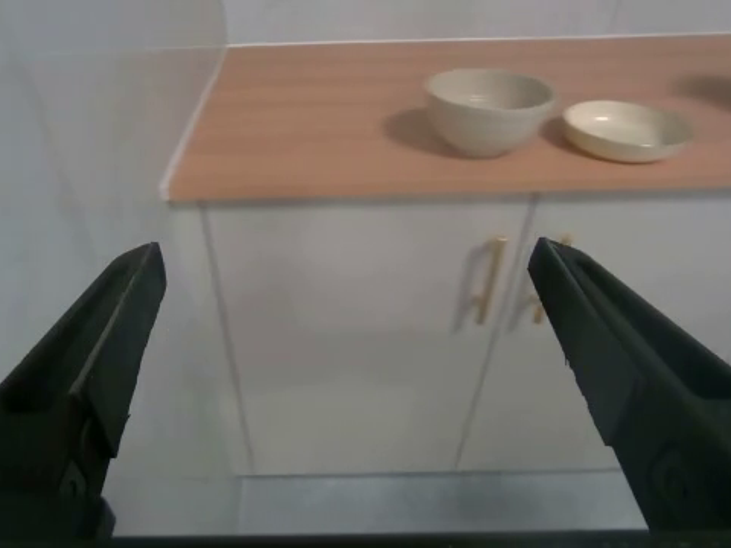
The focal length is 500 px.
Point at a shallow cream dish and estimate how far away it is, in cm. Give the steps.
Pixel: (628, 128)
Edges: (563, 127), (690, 137)
Size in pixels = √((690 − 563)² + (137 − 127)²) = 127 px
True size ≈ 15.5 cm
Distance = focal length × true size / size in pixels = 500 × 15.5 / 127 = 61.0 cm
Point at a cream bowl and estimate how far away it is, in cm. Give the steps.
Pixel: (488, 111)
Edges: (427, 113), (549, 113)
Size in pixels = 549 − 427 = 122 px
True size ≈ 12.9 cm
Distance = focal length × true size / size in pixels = 500 × 12.9 / 122 = 52.9 cm
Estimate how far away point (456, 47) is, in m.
0.938
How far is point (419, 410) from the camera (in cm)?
82.6
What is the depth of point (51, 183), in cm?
29.2
